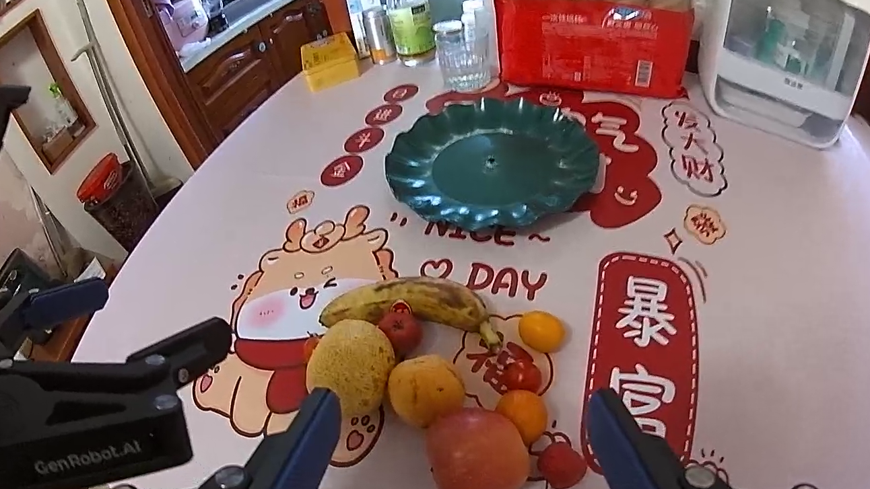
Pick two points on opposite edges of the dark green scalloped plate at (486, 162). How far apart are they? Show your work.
Real size ~ 23.9 cm
Edges: (385, 168), (599, 159)
Size in pixels = sqrt((599 - 385)**2 + (168 - 159)**2) = 214 px
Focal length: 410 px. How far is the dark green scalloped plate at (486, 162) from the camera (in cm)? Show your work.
Distance from the camera = focal length * real size / size in pixels = 410 * 23.9 / 214 = 45.8 cm
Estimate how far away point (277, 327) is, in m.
0.366
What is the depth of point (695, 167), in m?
0.436
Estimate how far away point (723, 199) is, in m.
0.402
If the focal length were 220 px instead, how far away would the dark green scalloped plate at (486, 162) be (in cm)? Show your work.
Distance from the camera = focal length * real size / size in pixels = 220 * 23.9 / 214 = 24.6 cm
